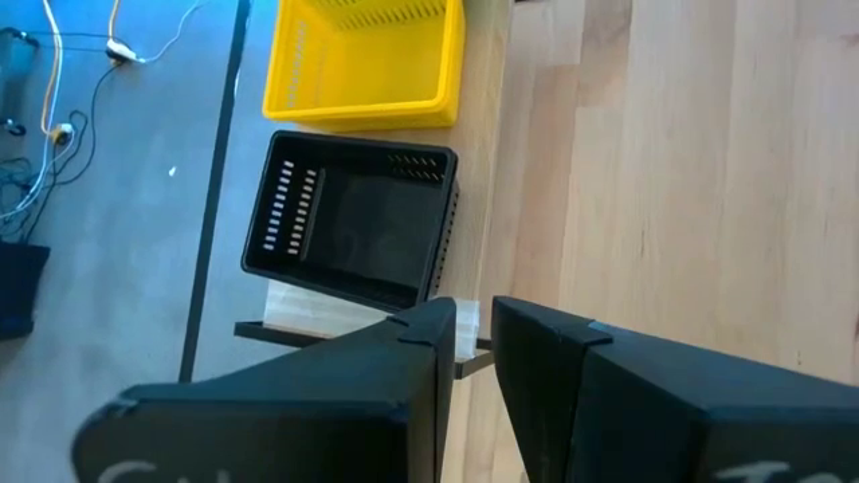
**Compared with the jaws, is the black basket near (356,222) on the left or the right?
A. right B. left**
B

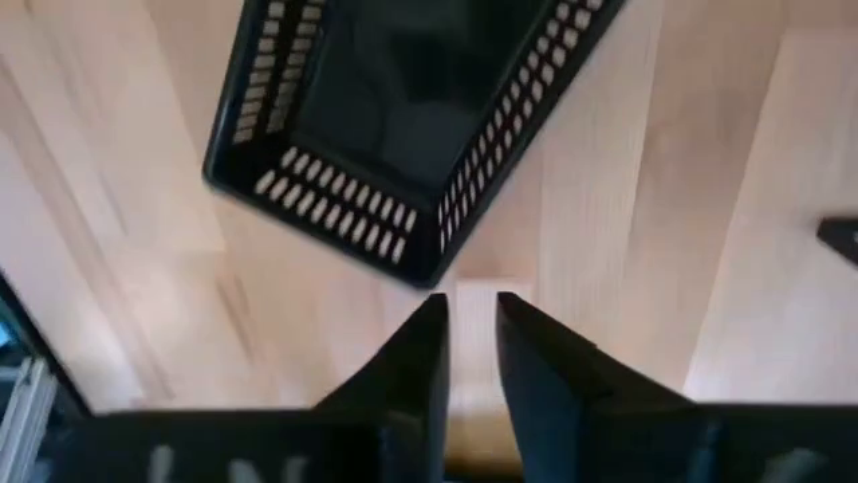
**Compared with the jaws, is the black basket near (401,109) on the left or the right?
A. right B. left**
B

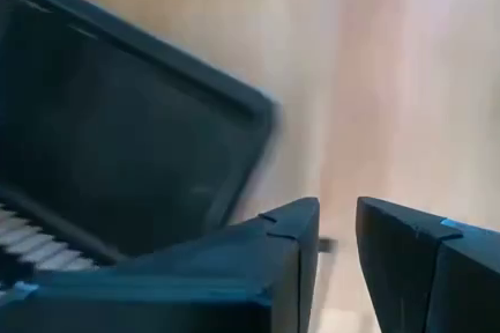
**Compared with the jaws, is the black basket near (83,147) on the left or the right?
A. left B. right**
A

